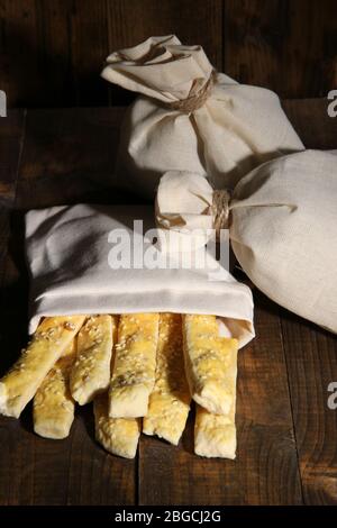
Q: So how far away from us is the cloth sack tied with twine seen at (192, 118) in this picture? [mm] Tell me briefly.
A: Depth: 1056 millimetres.
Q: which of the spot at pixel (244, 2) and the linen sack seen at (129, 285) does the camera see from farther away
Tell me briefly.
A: The spot at pixel (244, 2) is the more distant one.
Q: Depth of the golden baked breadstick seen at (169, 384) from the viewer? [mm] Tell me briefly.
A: 939 millimetres.
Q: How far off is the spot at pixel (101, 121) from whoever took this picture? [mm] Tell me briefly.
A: It's roughly 1238 millimetres from the lens.
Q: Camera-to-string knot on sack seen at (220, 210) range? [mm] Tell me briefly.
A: Roughly 986 millimetres from the viewpoint.
